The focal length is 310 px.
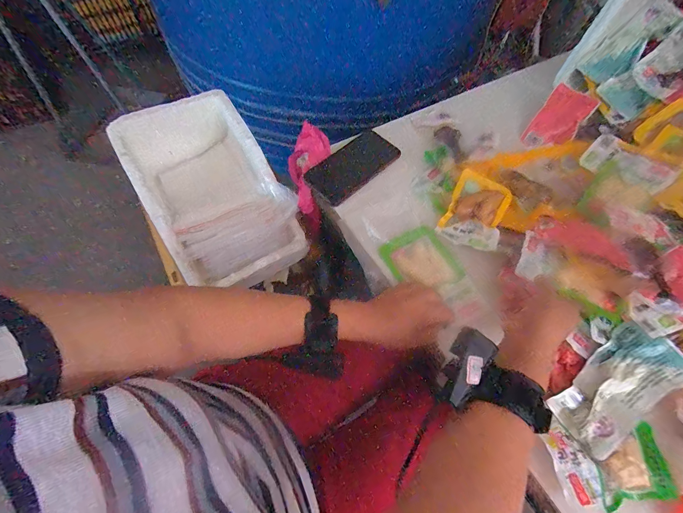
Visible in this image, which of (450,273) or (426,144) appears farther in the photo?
(426,144)

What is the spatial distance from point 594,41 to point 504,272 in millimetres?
485

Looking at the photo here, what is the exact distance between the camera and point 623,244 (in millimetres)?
408

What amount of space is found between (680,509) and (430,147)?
0.524 m

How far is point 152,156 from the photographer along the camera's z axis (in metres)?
0.601

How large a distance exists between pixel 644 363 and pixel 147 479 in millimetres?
493

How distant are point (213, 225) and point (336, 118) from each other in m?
0.483

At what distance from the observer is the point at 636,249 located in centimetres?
40.3

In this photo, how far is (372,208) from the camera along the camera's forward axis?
465 millimetres

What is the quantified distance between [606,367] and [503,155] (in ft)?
1.102

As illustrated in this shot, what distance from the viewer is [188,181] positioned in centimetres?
64.1

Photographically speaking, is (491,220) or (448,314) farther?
(491,220)

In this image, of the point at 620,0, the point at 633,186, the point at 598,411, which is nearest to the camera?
the point at 598,411

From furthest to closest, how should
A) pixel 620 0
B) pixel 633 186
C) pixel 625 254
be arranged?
1. pixel 620 0
2. pixel 633 186
3. pixel 625 254

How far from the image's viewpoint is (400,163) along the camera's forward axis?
1.700ft

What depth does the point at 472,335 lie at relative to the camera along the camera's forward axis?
11.84 inches

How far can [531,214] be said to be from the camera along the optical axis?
0.449 m

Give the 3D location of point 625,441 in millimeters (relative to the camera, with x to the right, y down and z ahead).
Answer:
(302, 196, 334)

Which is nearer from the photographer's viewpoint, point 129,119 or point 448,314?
point 448,314

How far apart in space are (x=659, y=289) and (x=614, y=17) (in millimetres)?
476

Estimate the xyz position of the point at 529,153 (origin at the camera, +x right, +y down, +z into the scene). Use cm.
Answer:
(31.7, -17.4, 52.9)

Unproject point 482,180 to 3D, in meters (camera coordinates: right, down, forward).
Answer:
(0.211, -0.113, 0.469)

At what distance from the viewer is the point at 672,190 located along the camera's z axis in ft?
1.490
